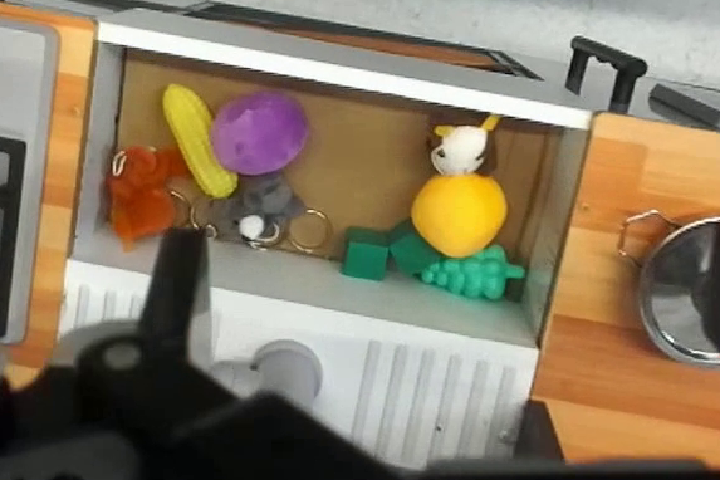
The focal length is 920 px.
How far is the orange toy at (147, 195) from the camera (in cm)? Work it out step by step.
Actual span: about 6.3 cm
Edge pixels: (147, 147), (147, 235)
Apparent span = 235 - 147 = 88 px
Distance = focal length * actual span / apparent span = 920 * 6.3 / 88 = 65.9 cm
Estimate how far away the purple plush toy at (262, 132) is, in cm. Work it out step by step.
Actual span: about 6.7 cm
Edge pixels: (214, 147), (306, 119)
Apparent span = sqrt((306 - 214)^2 + (147 - 119)^2) = 96 px
Distance = focal length * actual span / apparent span = 920 * 6.7 / 96 = 64.2 cm
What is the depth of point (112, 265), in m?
0.62
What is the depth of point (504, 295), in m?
0.67
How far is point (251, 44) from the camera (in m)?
0.62
